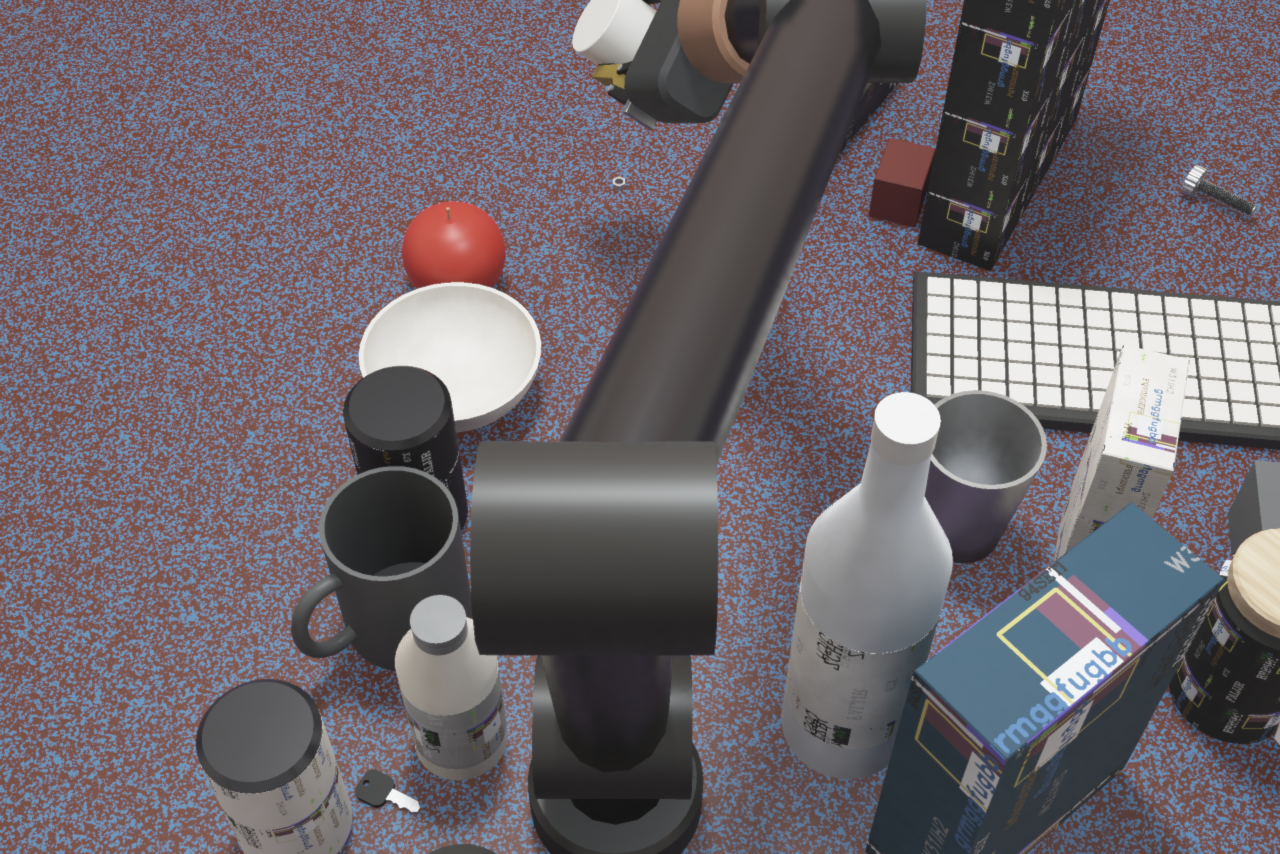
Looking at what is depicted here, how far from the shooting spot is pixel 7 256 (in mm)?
1221

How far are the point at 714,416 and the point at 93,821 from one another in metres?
0.536

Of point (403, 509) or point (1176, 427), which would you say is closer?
point (1176, 427)

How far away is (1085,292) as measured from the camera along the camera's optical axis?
3.848 feet

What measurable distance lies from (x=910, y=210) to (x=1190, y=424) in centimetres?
26.6

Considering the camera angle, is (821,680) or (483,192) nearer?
(821,680)

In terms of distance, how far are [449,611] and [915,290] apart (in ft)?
1.574

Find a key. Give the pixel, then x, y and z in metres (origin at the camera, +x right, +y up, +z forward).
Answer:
(383, 792), at (-0.151, -0.216, 0.949)

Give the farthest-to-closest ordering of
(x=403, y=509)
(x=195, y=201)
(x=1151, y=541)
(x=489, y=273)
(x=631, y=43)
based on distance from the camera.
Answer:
(x=195, y=201)
(x=489, y=273)
(x=631, y=43)
(x=403, y=509)
(x=1151, y=541)

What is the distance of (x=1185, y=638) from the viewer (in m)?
0.823

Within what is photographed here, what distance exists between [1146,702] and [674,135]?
0.629 meters

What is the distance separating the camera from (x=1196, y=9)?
1.398 meters

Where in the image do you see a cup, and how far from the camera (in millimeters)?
[985, 456], 1045 millimeters

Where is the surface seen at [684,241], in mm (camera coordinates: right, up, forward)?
(19, 77, 671)

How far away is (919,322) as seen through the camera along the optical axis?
3.803 feet

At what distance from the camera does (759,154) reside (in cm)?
71.6

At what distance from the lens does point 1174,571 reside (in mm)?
794

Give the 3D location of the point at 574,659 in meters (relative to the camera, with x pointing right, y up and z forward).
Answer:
(-0.025, -0.090, 0.621)

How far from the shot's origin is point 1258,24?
1.385 m
